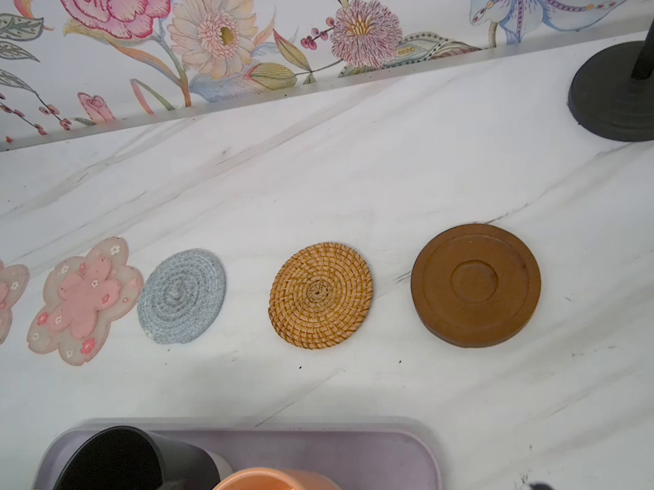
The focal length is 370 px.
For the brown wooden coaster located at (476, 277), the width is 108 mm.
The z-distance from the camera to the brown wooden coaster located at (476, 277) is 333 mm.
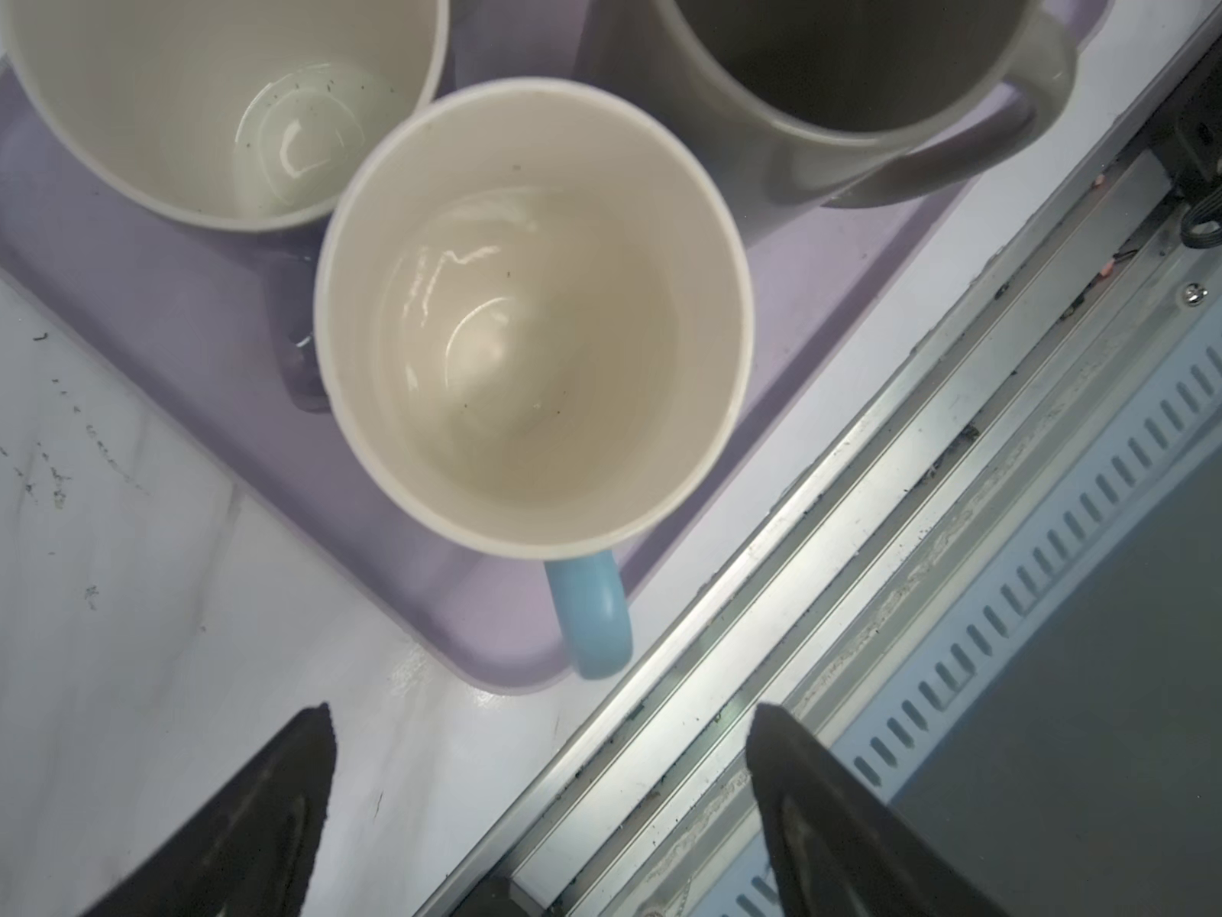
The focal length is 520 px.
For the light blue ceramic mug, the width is 82 mm.
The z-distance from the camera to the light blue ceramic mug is 117 mm.
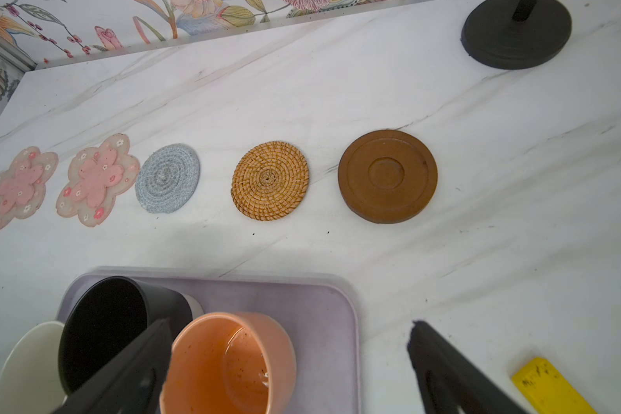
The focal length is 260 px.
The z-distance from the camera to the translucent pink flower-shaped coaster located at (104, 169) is 437 mm.
